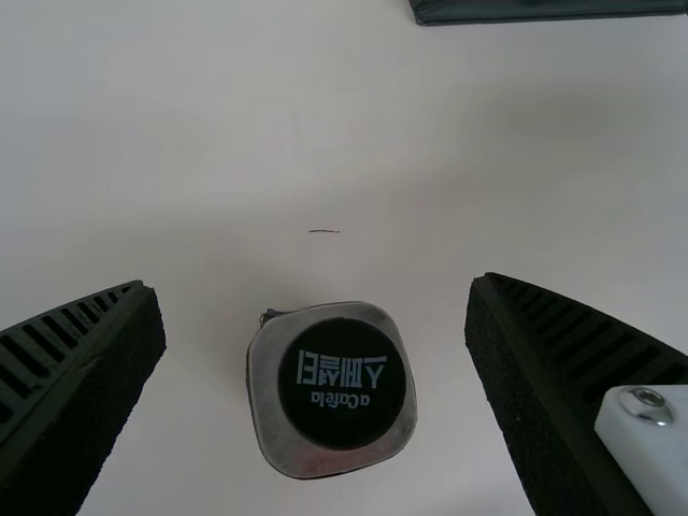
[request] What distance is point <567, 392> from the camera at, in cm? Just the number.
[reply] 7.4
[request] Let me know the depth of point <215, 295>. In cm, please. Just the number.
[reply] 29.2
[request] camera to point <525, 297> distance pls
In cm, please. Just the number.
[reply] 10.3
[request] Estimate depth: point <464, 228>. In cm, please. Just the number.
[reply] 32.4
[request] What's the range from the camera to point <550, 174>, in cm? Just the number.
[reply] 34.7
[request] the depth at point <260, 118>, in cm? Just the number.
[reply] 33.7
